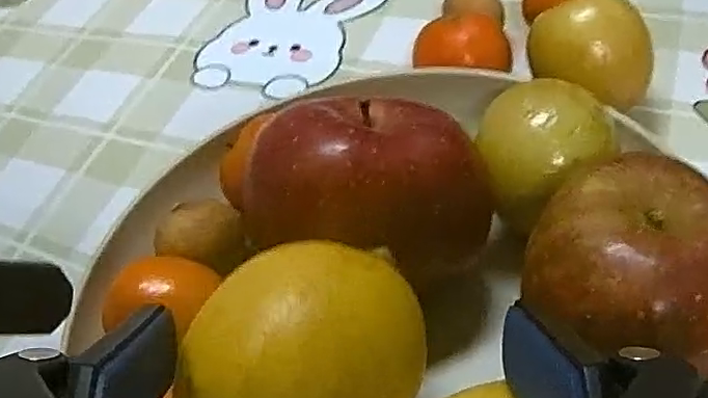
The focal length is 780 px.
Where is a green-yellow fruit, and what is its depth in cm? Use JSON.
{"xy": [542, 146], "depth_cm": 22.0}
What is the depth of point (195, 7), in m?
0.387
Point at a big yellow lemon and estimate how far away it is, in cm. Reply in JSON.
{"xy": [303, 364], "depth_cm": 14.1}
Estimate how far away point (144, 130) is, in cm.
32.4
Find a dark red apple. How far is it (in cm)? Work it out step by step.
Pixel: (376, 177)
Edge pixels: (243, 153), (493, 211)
Apparent size = sqrt((493 - 243)^2 + (211 - 153)^2) = 257 px
True size ≈ 7.1 cm
Distance from the camera = focal length * true size / apparent size = 780 * 7.1 / 257 = 21.5 cm
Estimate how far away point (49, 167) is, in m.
0.318
